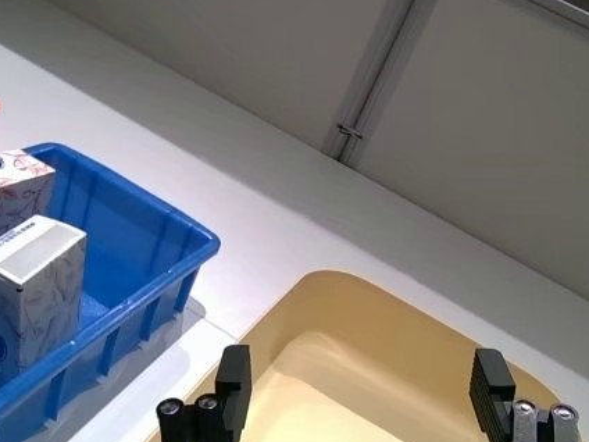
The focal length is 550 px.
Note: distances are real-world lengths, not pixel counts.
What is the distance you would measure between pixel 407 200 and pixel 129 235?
53.3 centimetres

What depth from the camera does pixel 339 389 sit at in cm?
45.9

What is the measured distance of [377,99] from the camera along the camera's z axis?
0.871 meters

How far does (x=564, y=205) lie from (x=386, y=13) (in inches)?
15.66

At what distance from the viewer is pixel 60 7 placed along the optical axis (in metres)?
1.043

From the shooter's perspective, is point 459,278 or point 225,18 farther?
point 225,18

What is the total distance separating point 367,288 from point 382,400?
9.7 cm

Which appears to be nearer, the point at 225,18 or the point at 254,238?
the point at 254,238

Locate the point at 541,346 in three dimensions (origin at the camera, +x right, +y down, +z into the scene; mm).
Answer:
(303, 155, 654)

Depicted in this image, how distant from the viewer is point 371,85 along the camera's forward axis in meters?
0.867

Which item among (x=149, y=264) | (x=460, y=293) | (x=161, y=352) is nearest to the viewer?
(x=161, y=352)

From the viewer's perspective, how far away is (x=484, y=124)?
0.817m

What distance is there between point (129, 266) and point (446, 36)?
57.6 cm

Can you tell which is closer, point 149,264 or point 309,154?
point 149,264

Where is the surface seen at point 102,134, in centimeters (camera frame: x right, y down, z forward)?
(-23.8, -10.8, 69.3)

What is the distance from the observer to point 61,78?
0.786 metres

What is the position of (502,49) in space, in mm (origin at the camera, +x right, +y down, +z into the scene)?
(301, -249, 774)

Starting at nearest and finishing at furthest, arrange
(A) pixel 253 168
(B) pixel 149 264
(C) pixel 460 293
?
(B) pixel 149 264, (C) pixel 460 293, (A) pixel 253 168

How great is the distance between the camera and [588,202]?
2.604ft

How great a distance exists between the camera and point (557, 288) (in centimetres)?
83.0

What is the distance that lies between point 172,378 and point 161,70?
692 millimetres

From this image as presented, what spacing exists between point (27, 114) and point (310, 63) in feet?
1.420

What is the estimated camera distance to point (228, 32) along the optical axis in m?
0.930
